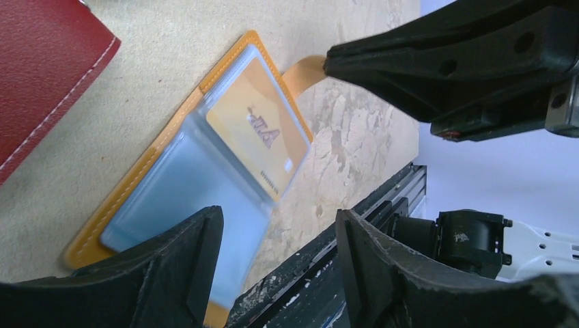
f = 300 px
Determine whether the gripper is lined up with the dark red wallet seen at (59,46) to a tolerance of 0.05 meters. Answer yes or no.
No

How far in front of the tool tip does the dark red wallet seen at (59,46) sit along the tool axis, ignoring sideways offset, in metres?
0.009 meters

